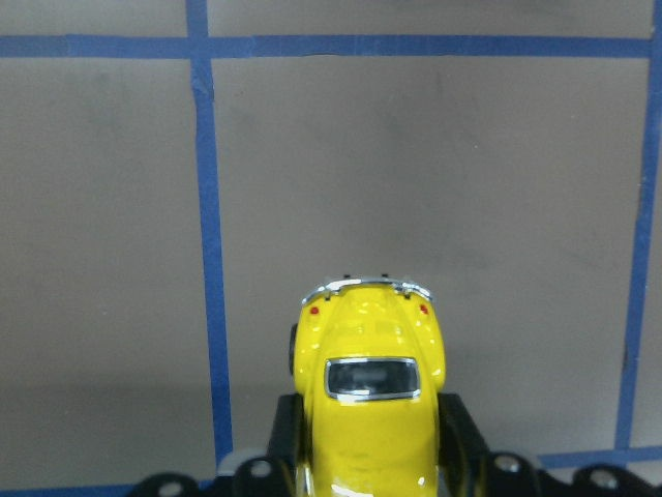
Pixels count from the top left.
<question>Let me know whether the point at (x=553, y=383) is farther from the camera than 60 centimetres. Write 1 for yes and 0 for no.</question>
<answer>0</answer>
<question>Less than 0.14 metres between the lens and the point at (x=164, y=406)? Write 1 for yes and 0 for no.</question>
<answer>0</answer>
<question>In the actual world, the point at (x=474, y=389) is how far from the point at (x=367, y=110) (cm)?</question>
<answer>16.8 centimetres</answer>
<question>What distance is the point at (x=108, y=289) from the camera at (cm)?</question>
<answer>25.1 centimetres</answer>
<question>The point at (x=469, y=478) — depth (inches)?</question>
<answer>4.8 inches</answer>
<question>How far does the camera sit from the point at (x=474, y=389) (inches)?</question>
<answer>10.9 inches</answer>
